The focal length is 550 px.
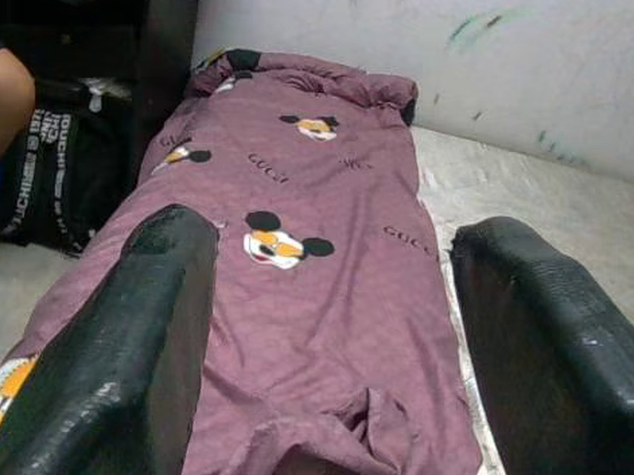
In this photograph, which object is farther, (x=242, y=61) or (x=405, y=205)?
(x=242, y=61)

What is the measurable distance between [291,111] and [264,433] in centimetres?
91.1

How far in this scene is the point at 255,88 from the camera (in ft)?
4.100

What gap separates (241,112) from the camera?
1.131 m

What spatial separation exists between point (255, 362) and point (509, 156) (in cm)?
108.4

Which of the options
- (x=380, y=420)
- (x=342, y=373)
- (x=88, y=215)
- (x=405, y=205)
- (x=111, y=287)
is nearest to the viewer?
(x=111, y=287)

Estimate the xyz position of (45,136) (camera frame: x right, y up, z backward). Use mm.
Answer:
(-574, 213, -1121)

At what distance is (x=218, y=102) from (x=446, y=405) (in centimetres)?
83.3

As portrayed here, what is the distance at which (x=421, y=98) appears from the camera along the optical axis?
4.705ft

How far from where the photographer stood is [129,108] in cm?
114.4

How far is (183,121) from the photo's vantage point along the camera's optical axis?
4.106 feet

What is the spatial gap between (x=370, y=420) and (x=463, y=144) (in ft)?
3.616

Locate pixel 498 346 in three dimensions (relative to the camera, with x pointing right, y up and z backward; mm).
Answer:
(27, -16, -85)

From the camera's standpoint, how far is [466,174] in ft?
4.086

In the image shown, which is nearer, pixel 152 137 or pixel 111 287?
pixel 111 287

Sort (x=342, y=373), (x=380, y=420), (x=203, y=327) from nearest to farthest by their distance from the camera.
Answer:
(x=203, y=327), (x=380, y=420), (x=342, y=373)

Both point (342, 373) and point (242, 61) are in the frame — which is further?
point (242, 61)

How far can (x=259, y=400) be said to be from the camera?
51.7cm

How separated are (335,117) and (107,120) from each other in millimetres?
502

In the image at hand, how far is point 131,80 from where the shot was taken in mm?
1109

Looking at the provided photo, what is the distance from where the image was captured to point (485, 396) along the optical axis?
93 millimetres

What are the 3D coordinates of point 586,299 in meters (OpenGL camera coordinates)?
(0.034, -0.008, -0.071)

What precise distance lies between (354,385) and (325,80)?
0.933 m
